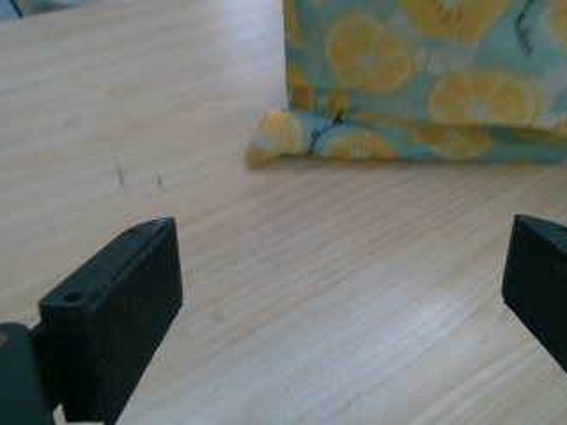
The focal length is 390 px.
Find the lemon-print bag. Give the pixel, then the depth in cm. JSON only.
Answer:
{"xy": [493, 78], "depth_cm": 21.4}

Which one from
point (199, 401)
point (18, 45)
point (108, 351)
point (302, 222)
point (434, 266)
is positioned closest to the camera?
point (108, 351)

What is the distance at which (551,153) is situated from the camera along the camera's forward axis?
0.767 feet

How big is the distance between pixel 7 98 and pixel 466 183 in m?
0.345

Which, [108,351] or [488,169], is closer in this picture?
[108,351]

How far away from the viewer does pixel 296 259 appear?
0.660 feet

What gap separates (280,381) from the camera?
16.3cm

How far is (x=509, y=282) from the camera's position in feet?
0.306

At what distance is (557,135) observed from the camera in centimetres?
22.7

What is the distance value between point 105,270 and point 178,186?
171mm

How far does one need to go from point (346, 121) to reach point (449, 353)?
0.467 feet

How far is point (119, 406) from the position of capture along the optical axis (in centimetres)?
7.2

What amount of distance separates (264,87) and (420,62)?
0.130 meters

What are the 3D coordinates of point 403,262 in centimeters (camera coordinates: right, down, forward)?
(6.2, 2.6, 19.6)

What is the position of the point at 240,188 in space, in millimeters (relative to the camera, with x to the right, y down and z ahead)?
(-26, -14, 235)

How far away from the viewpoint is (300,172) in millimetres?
242

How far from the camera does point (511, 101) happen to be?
0.219 m

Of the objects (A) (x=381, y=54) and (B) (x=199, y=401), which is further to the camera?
(A) (x=381, y=54)
